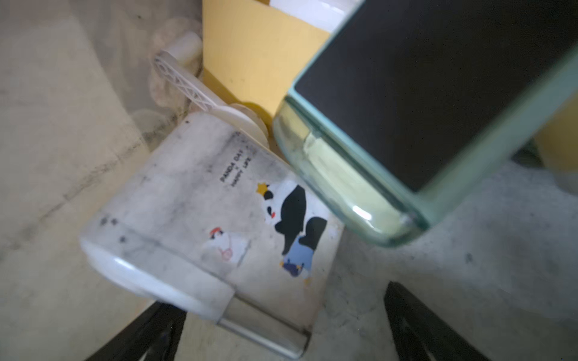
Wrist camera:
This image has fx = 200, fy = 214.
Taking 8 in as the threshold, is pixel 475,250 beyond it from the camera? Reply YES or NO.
NO
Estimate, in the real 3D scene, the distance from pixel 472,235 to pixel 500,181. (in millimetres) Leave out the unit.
28
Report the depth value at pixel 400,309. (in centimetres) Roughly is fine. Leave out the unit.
8
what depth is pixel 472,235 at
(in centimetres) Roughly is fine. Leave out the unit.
9
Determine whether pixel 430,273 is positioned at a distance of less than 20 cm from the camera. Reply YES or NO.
YES
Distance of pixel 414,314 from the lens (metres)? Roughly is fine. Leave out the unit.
0.07
